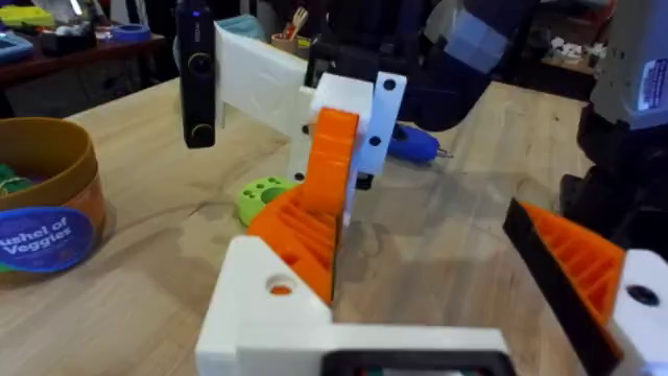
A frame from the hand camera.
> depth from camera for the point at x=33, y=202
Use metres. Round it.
0.29 metres
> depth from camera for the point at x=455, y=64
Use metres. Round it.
0.29 metres
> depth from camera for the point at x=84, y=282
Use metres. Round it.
0.33 metres
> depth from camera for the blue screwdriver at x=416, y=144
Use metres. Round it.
0.53 metres
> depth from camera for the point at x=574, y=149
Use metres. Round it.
0.62 metres
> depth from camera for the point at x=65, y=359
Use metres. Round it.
0.27 metres
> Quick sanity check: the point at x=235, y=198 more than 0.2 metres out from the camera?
yes
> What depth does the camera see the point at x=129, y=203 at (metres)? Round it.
0.42 metres
